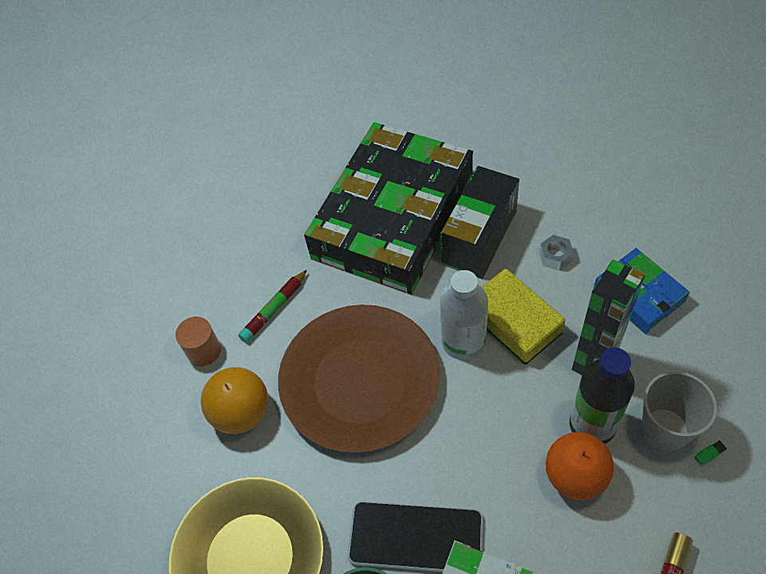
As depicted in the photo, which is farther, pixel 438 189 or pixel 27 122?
pixel 27 122

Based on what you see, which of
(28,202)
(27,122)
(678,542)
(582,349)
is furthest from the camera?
(27,122)

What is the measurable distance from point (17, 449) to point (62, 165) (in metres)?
0.46

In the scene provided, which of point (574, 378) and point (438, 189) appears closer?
point (574, 378)

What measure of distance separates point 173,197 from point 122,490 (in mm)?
439

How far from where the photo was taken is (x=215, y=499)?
3.003 feet

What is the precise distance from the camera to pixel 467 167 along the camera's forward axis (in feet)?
3.65

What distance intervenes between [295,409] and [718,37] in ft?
2.89

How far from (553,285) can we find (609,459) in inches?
10.43

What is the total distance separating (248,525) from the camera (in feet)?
2.99

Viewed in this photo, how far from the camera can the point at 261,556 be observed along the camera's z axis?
0.89m

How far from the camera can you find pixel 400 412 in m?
0.96

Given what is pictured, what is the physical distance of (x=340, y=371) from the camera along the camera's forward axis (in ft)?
3.30

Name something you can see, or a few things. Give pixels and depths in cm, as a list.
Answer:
- plug (710, 453): 90.6 cm
- sponge (520, 317): 98.7 cm

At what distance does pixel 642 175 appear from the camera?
1.13 m

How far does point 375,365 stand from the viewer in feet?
3.30

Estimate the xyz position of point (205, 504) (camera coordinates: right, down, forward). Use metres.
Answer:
(-0.201, 0.246, 0.912)

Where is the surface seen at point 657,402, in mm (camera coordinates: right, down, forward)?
(316, 133, 928)
